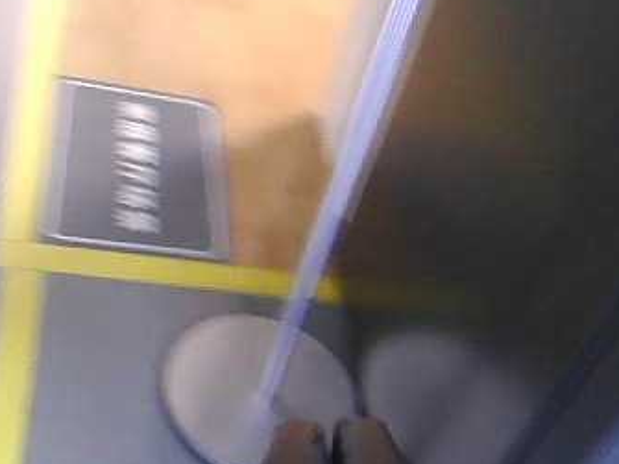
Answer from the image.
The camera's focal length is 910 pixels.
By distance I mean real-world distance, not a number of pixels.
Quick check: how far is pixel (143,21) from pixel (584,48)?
51.0 inches
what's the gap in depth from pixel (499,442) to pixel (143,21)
41.0 inches
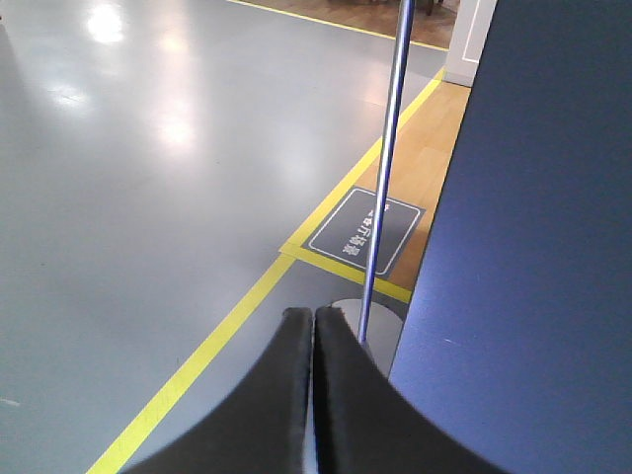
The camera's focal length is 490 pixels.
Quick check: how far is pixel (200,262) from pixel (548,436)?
45.0 inches
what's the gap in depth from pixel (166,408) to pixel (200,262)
15.9 inches
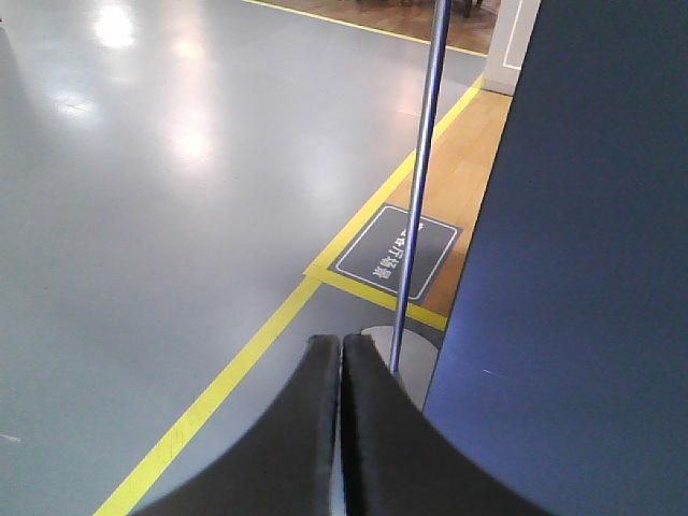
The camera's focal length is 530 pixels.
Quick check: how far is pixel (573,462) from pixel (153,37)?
132.8 inches
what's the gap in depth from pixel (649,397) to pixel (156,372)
29.6 inches
